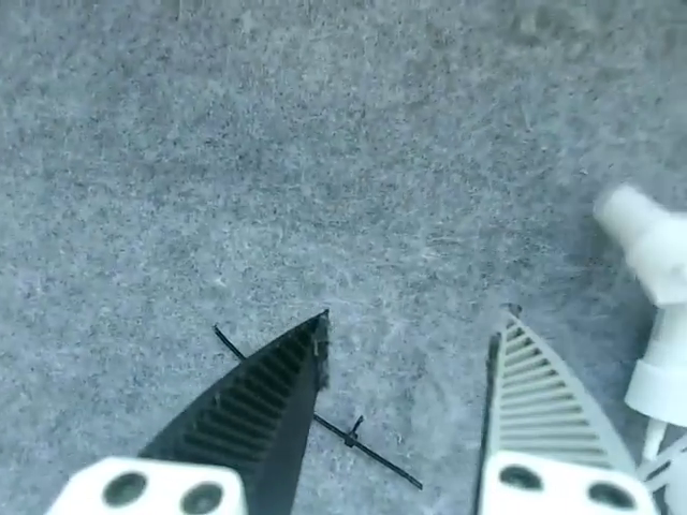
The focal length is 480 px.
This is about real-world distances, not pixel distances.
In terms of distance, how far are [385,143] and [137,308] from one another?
13.1 centimetres

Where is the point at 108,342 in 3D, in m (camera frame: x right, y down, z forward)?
(-0.106, 0.038, 0.220)

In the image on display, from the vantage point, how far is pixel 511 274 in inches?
7.48

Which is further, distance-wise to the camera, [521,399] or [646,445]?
[646,445]

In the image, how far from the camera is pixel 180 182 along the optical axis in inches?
8.32

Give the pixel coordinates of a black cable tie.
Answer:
(354, 435)

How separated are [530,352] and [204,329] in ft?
0.483

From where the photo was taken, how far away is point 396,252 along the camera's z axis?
0.646 feet

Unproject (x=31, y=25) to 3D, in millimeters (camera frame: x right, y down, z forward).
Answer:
(-142, -107, 220)

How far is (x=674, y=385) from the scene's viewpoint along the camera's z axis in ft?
0.551

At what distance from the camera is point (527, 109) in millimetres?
187

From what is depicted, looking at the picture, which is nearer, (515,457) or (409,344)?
(515,457)

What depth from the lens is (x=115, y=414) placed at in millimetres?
221

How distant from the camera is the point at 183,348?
214mm

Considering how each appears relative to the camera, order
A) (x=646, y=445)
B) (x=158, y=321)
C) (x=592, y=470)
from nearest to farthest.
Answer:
(x=592, y=470) < (x=646, y=445) < (x=158, y=321)

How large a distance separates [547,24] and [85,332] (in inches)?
9.19

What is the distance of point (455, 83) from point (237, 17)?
3.74 inches

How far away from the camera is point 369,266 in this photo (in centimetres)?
19.9
